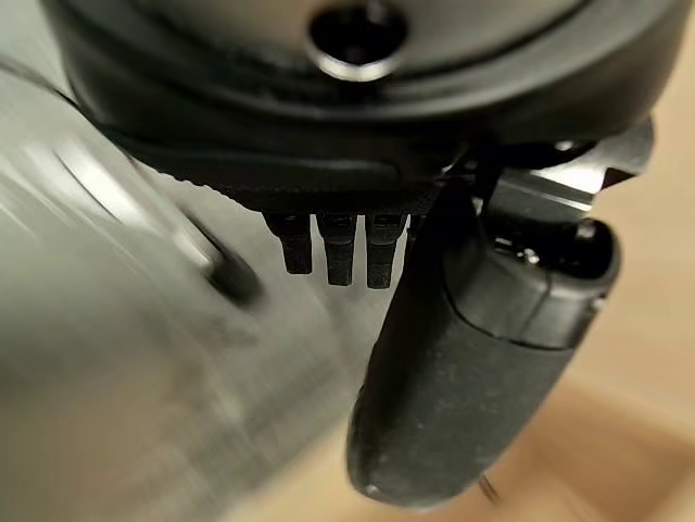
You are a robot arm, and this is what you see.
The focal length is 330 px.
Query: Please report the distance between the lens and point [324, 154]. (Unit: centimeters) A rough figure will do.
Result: 5 centimeters
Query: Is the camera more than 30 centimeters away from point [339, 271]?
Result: no
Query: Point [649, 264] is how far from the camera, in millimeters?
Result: 239 millimeters
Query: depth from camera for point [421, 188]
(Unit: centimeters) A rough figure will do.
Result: 7 centimeters
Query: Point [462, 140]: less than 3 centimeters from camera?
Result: no
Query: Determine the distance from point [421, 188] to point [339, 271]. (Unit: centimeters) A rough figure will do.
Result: 11 centimeters
